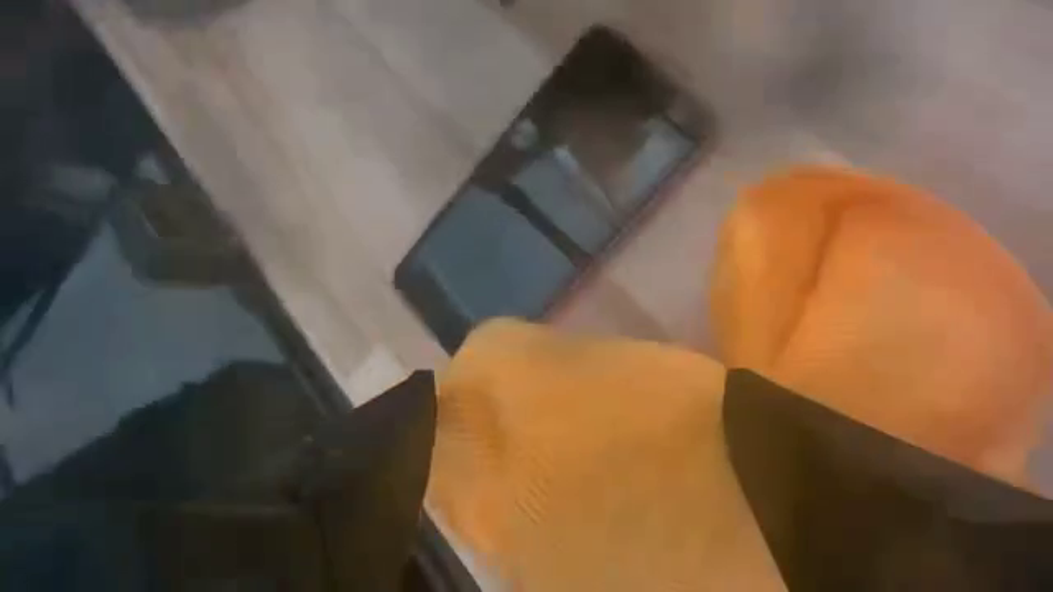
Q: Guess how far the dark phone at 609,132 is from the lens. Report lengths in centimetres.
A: The depth is 22.8 cm.
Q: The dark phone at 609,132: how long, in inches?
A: I make the dark phone at 609,132 about 6.0 in.
